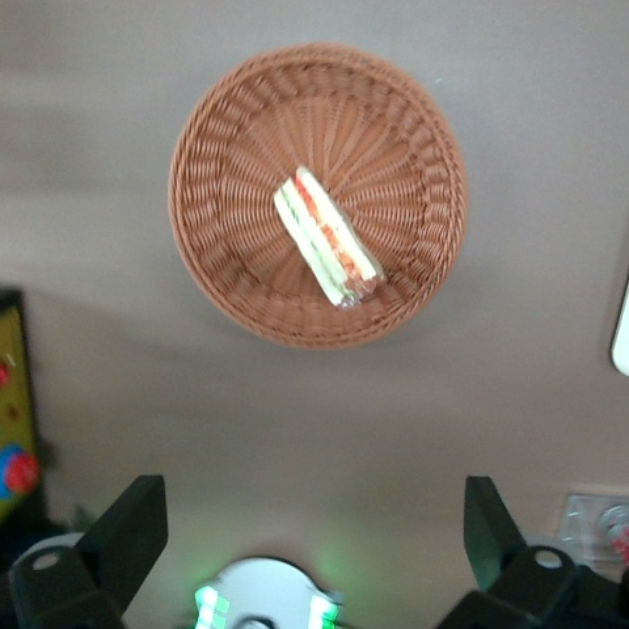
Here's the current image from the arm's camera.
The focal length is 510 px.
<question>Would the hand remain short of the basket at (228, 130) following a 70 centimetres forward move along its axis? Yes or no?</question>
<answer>no</answer>
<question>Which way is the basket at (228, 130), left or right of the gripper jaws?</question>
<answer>left</answer>
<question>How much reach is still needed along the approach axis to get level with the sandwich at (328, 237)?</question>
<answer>around 0.324 metres</answer>
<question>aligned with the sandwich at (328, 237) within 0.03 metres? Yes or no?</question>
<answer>no</answer>
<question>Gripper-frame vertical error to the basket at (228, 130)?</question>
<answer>up 0.182 metres</answer>
